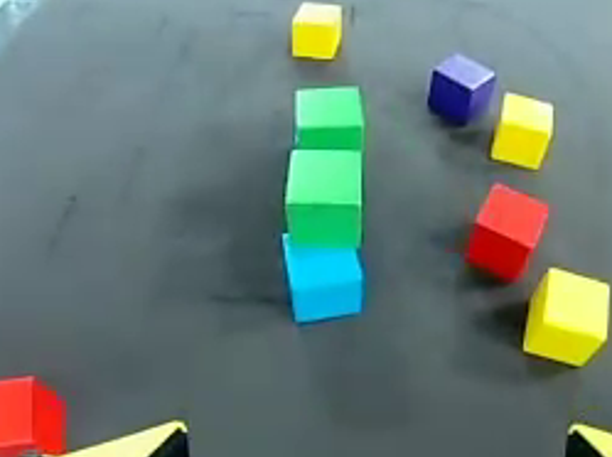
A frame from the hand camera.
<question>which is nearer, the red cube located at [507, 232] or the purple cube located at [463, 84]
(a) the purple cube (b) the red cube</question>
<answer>b</answer>
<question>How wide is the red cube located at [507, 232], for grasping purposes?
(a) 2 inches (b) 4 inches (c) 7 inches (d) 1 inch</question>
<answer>d</answer>
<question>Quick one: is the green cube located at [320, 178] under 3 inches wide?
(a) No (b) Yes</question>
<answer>b</answer>
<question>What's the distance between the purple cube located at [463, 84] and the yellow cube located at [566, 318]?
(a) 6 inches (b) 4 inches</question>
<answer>a</answer>
